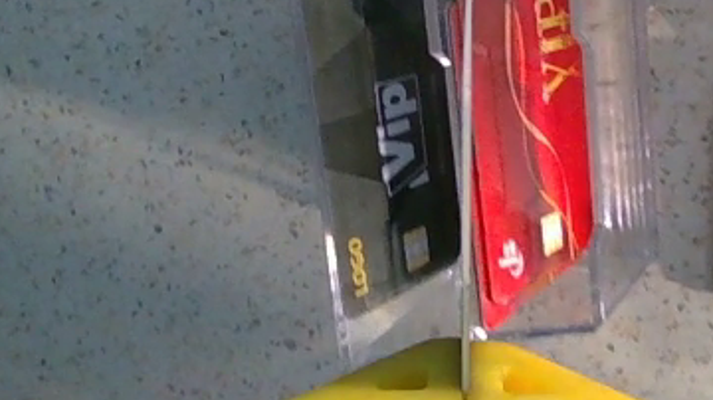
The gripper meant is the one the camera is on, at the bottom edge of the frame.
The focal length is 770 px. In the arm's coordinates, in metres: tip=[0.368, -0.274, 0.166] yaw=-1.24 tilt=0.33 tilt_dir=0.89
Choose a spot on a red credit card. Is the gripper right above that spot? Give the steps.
Red credit card: at (531, 175)
Spot straight below the gripper: (549, 150)
Error right in the picture ≈ -0.004 m
Error up in the picture ≈ -0.006 m
Picture right, in the arm's axes = (cos(yaw), sin(yaw)) = (cos(-1.24), sin(-1.24)) = (0.325, -0.946)
Picture up, in the arm's axes = (-sin(yaw), cos(yaw)) = (0.946, 0.325)
Move = error right × picture right + error up × picture up = -0.004 × (0.325, -0.946) + (-0.006) × (0.946, 0.325) = (-0.007, 0.002) m
Goal = tip + move = (0.368, -0.274) + (-0.007, 0.002) = (0.361, -0.272) m
Length of the move = √((-0.007)² + 0.002²) = 0.007 m
Lined up (within 0.02 m)? 0.007 < 0.02, so yes
